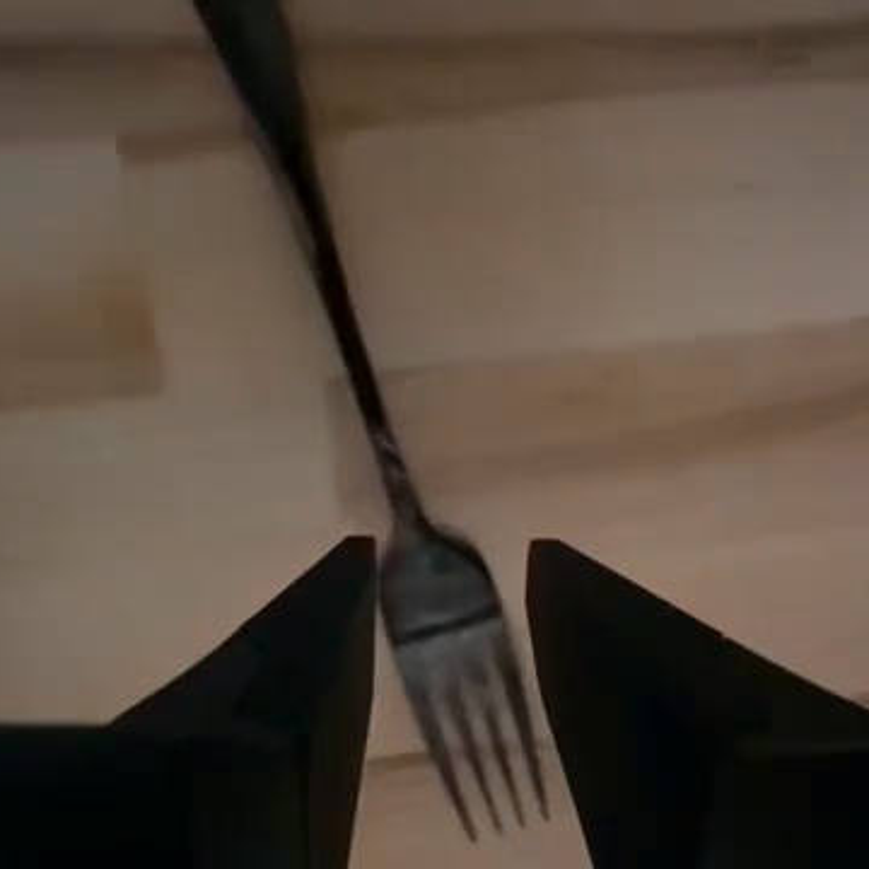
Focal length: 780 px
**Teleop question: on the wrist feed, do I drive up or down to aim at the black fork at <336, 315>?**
Seen from the hand camera, aiming at the black fork at <336, 315> calls for a shift up.

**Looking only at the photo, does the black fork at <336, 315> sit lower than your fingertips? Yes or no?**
No.

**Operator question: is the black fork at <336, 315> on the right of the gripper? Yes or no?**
No

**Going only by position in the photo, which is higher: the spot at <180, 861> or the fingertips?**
In the photo, the fingertips appear higher than the spot at <180, 861>.

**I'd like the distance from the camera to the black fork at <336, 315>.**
By my estimate, the black fork at <336, 315> is 5.8 inches from the camera.

